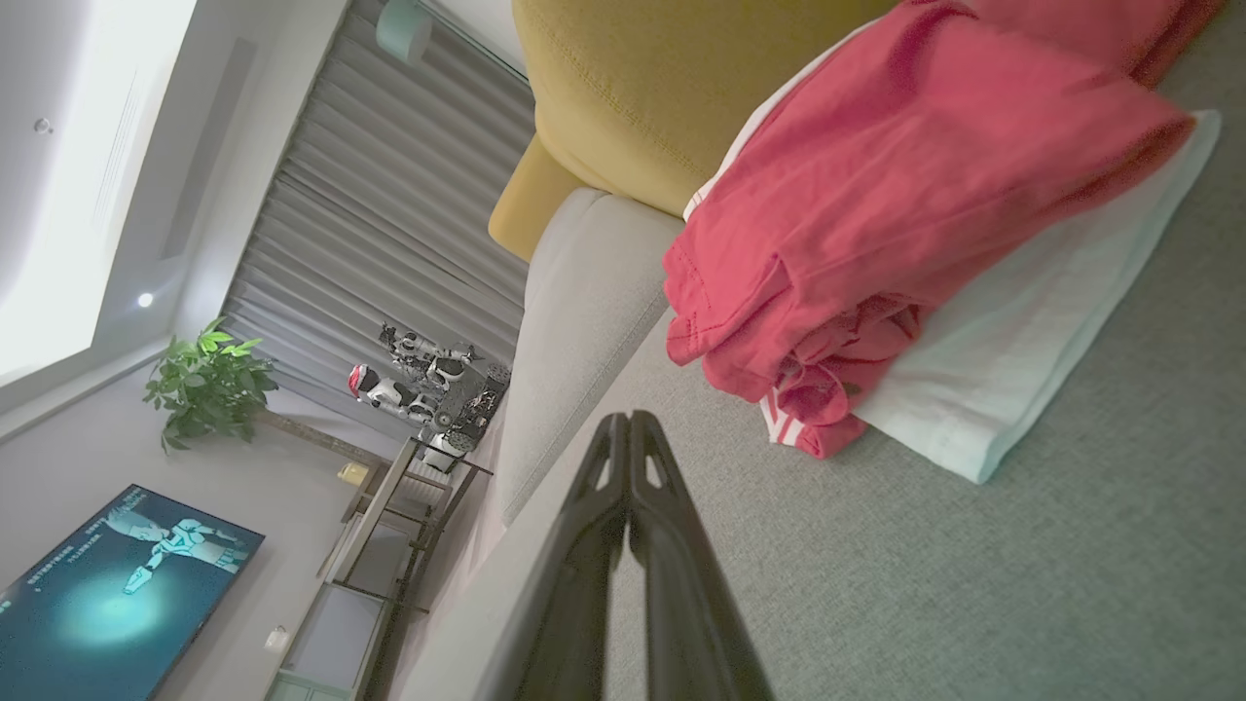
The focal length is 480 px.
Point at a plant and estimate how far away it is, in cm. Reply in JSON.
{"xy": [209, 386], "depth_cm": 297.9}
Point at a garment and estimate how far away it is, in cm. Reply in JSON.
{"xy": [876, 213], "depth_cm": 13.2}
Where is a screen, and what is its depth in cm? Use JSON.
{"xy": [108, 584], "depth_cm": 206.7}
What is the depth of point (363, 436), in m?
3.867
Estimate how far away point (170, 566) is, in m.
2.302
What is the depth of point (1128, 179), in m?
0.107
